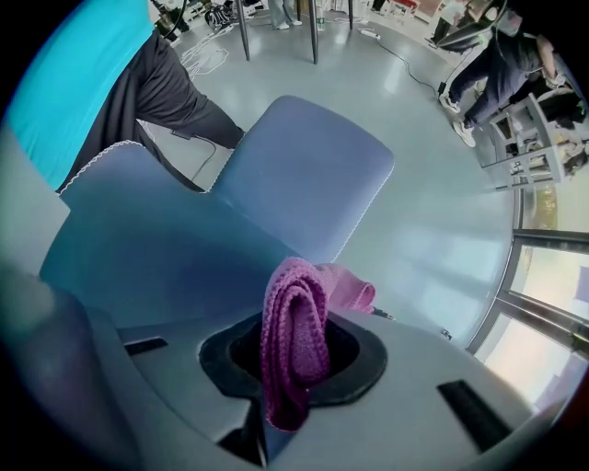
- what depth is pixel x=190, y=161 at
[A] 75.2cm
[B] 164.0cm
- [A]
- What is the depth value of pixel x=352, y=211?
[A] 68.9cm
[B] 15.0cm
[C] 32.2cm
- [C]
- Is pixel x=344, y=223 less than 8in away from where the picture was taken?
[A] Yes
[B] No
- [B]
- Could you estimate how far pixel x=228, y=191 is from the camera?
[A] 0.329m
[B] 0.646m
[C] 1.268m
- [A]
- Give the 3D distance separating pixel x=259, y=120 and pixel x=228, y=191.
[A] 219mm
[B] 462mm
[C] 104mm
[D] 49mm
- [A]
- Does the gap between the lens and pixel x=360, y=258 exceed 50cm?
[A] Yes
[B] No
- [A]
